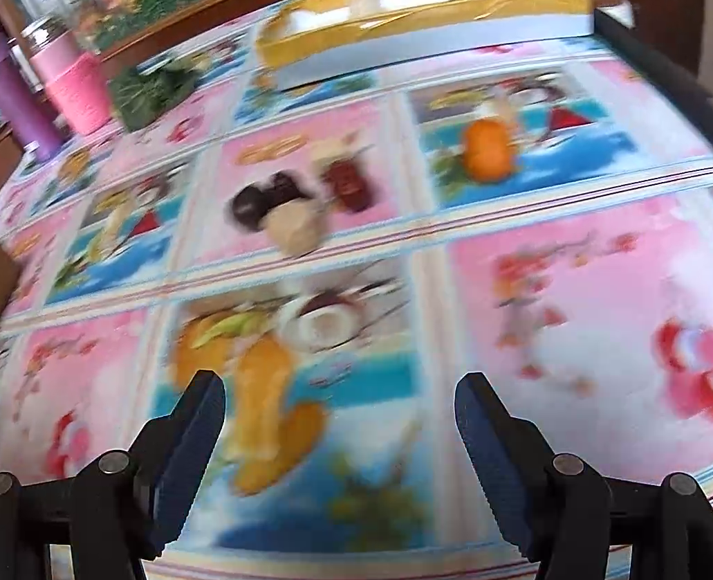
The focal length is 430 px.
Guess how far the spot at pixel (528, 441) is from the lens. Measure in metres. Around 0.082 metres.
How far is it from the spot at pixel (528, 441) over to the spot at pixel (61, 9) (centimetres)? Estimated: 174.3 centimetres.
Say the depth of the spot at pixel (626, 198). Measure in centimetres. Roughly 17.4 centimetres from the viewpoint.
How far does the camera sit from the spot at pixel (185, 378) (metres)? 0.184 metres.
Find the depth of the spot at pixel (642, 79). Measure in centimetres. That's 22.4 centimetres.
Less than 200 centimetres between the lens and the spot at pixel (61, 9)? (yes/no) yes
